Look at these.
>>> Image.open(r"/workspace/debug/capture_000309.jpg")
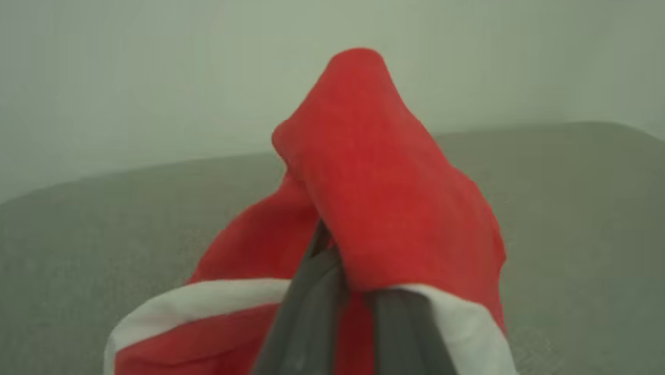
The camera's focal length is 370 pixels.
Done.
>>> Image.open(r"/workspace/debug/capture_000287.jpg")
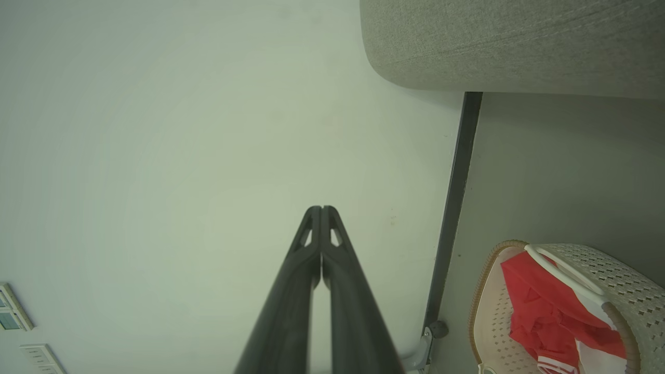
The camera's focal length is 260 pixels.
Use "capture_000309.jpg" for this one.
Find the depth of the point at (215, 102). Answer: Around 406 millimeters.
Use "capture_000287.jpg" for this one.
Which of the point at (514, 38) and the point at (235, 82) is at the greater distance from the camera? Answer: That's the point at (235, 82).
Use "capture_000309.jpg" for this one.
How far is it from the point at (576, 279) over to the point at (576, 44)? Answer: It's about 392 millimeters.
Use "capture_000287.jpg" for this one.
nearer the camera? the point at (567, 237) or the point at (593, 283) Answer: The point at (593, 283) is the nearer one.
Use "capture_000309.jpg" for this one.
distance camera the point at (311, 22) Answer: The camera is 381 millimeters from the point at (311, 22).
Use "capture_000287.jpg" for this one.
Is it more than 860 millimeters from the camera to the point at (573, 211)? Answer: no
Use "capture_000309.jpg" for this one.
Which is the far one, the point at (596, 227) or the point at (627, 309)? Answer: The more distant is the point at (596, 227).
